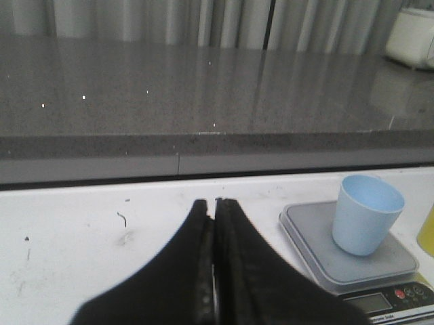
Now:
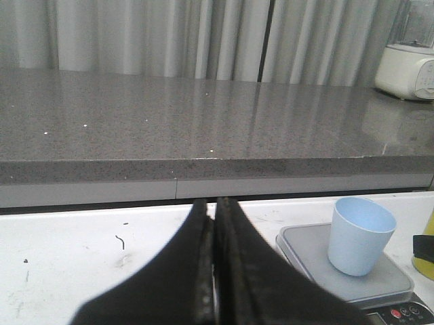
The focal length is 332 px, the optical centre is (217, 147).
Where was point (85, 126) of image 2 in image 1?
[83, 98]
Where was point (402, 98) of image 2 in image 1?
[413, 67]
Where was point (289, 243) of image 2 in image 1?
[293, 221]
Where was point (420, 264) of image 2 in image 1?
[425, 242]
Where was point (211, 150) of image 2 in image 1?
[214, 124]
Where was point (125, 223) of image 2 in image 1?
[127, 200]
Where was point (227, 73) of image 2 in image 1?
[231, 40]
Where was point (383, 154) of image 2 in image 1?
[390, 127]
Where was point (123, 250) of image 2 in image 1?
[125, 227]
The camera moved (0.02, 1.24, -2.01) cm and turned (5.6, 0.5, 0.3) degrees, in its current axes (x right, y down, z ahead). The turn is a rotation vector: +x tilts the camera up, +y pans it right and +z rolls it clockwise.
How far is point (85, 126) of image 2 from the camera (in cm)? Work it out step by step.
Same point in image 1: (83, 98)
Lens distortion: small
With the camera's turn undone = (83, 98) rotated by (-5.6, -0.5, -0.3) degrees = (81, 131)
Parallax in y = 131 − 126 = 5 px, too small to triangulate
Depth ≈ 67.2 cm
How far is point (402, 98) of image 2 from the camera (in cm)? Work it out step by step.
Same point in image 1: (413, 67)
Lens distortion: small
With the camera's turn undone = (413, 67) rotated by (-5.6, -0.5, -0.3) degrees = (405, 100)
Parallax in x = 405 − 402 = 3 px, too small to triangulate
Depth ≈ 118.8 cm
